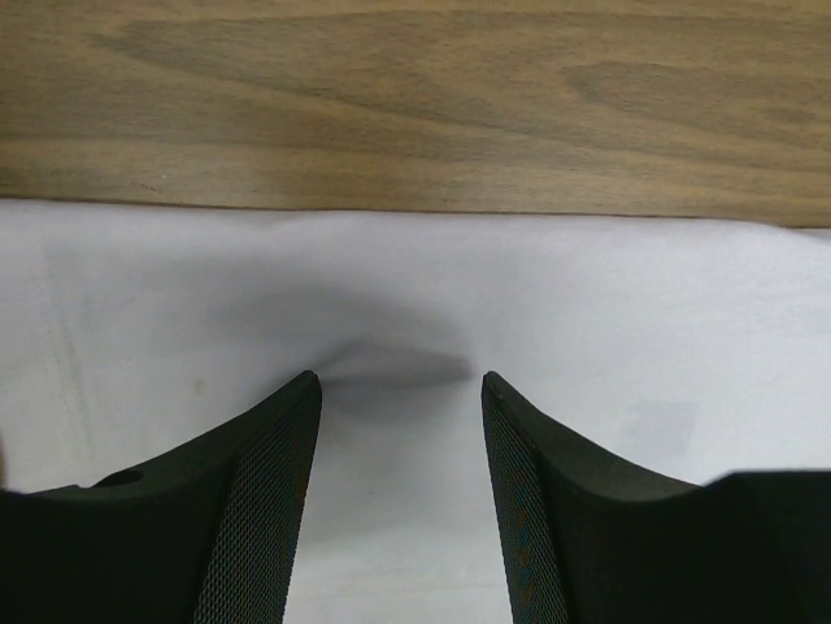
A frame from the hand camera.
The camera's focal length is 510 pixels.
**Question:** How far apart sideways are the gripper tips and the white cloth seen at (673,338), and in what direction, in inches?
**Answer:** Right by 3.7 in.

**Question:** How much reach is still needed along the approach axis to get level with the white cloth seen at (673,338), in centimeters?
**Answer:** 2.5 cm.

